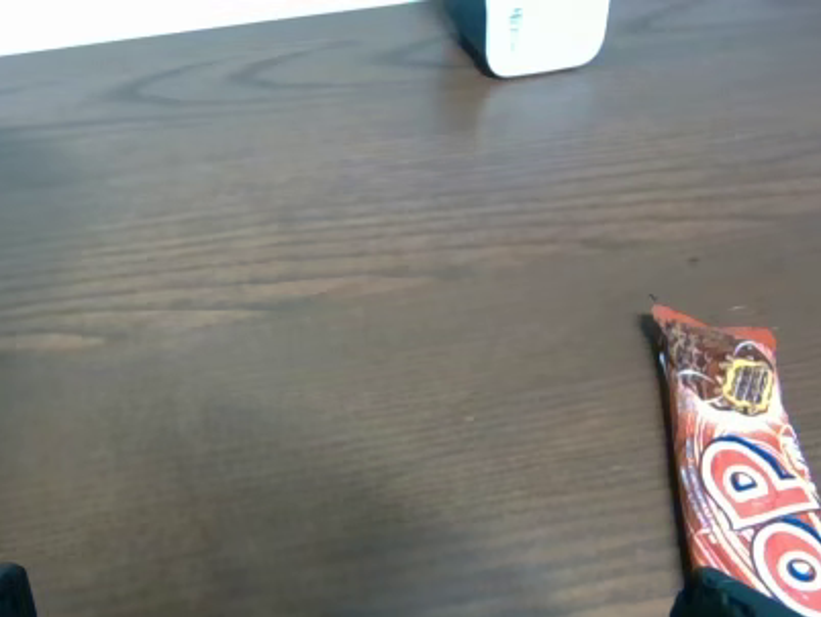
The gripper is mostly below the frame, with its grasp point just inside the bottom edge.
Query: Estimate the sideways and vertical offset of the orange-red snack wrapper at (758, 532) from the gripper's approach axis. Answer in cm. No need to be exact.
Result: It's 13 cm right and 7 cm down.
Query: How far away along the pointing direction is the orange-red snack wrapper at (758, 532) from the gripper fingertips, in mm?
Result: Something like 99 mm.
